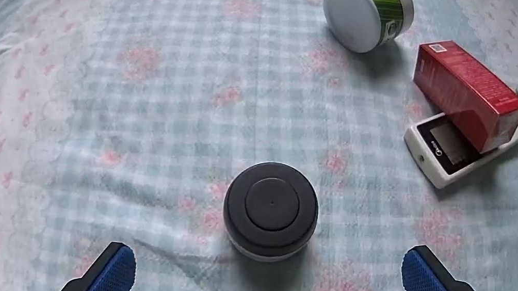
Question: Width of the black lid please.
Answer: About 2.0 inches.

Question: What is the distance between the camera and the black lid?
Answer: About 6.7 inches.

